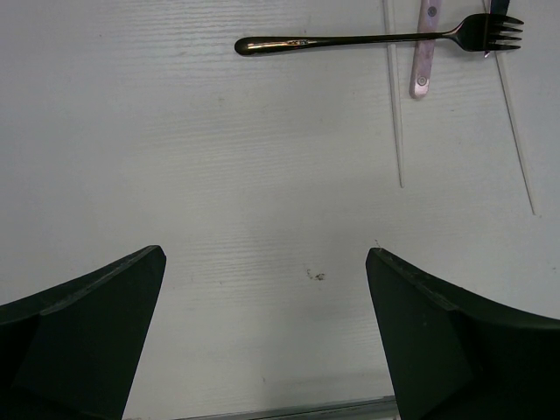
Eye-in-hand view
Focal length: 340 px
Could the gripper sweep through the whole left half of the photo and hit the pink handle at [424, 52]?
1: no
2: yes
1
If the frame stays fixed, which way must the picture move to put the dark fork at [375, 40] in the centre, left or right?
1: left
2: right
1
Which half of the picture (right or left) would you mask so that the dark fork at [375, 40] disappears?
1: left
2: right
2
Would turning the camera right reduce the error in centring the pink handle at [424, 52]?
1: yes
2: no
1
